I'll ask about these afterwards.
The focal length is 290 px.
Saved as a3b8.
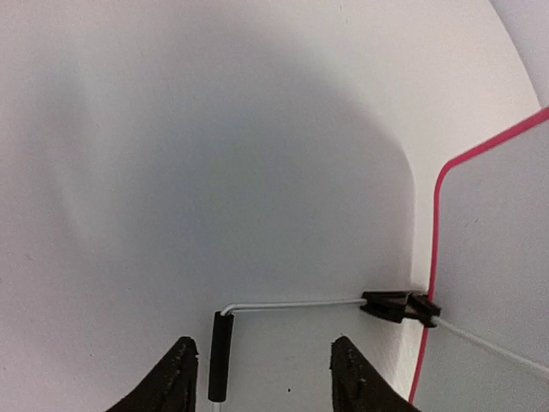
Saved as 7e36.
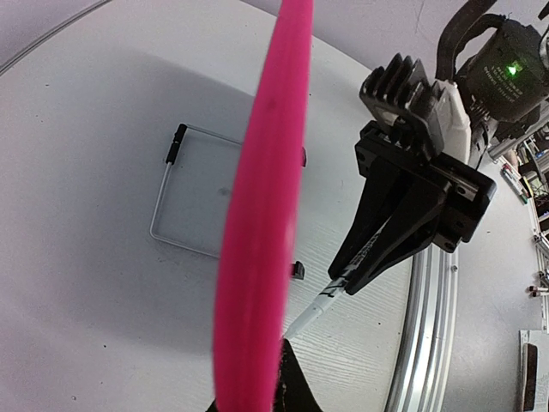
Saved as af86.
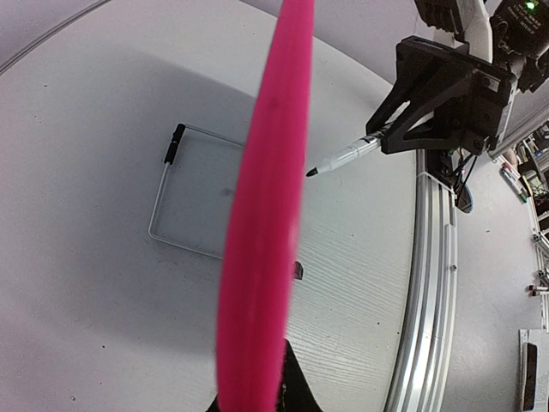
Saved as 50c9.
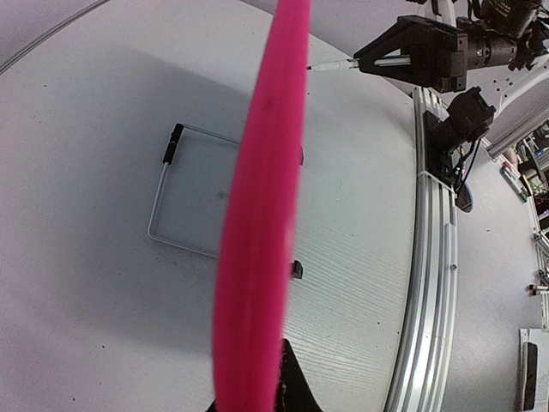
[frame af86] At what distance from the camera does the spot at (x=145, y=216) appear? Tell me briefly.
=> About 295 mm from the camera.
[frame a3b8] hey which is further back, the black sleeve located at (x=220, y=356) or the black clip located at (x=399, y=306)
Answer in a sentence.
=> The black clip is more distant.
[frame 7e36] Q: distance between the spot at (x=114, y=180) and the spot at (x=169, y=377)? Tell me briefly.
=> Approximately 216 mm.
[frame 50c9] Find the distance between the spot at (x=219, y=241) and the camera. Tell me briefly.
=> About 313 mm.
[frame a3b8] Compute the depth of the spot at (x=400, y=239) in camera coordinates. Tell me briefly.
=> Roughly 196 mm.
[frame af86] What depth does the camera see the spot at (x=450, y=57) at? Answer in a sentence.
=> Its depth is about 165 mm.
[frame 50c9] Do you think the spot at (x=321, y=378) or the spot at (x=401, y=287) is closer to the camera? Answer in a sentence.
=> The spot at (x=321, y=378) is closer to the camera.
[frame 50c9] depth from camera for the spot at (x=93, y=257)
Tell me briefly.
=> 257 mm, roughly.
